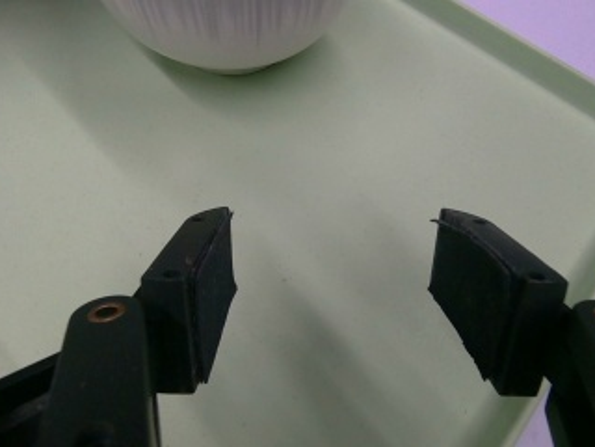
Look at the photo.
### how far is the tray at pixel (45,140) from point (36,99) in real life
2.5 cm

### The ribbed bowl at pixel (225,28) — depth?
14.5 cm

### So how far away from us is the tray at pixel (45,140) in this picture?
17.3 cm

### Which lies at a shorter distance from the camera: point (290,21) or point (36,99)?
Point (290,21)

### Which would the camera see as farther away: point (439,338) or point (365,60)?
Point (365,60)

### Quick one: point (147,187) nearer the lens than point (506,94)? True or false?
True

